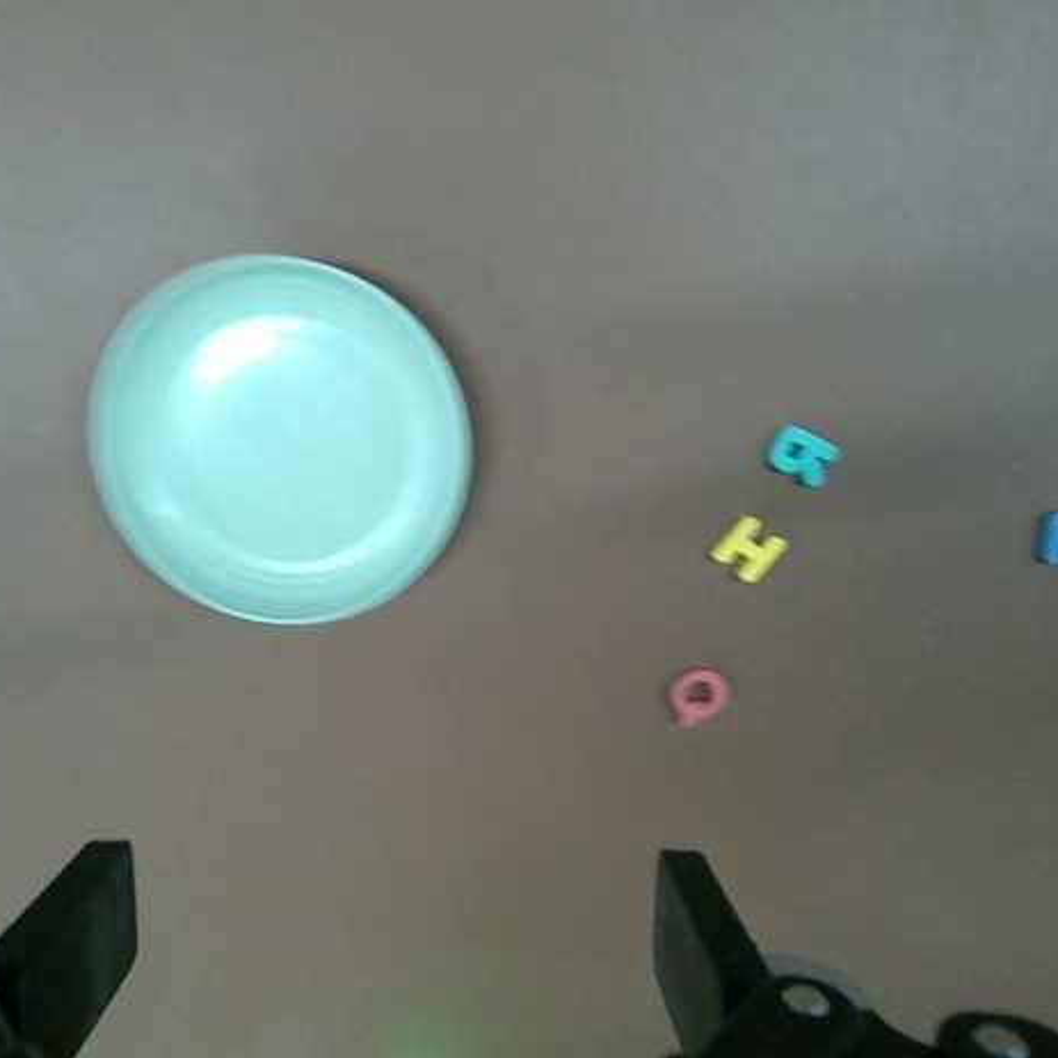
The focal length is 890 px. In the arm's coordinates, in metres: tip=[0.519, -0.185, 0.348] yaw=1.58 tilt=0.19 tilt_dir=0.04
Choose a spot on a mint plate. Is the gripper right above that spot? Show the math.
Mint plate: pixel (277, 442)
Spot straight below the gripper: (429, 503)
Offset right in the image ≈ -0.084 m
Offset up in the image ≈ 0.035 m
Image right, in the arm's axes = (cos(yaw), sin(yaw)) = (cos(1.58), sin(1.58)) = (-0.009, 1.000)
Image up, in the arm's axes = (-sin(yaw), cos(yaw)) = (-1.000, -0.009)
Move = offset right * image right + offset up * image up = -0.084 * (-0.009, 1.000) + 0.035 * (-1.000, -0.009) = (-0.034, -0.084) m
Goal = tip + move = (0.519, -0.185) + (-0.034, -0.084) = (0.485, -0.269) m
Length of the move = sqrt((-0.034)^2 + (-0.084)^2) = 0.091 m
Lined up (within 0.02 m)? 0.091 >= 0.02, so no
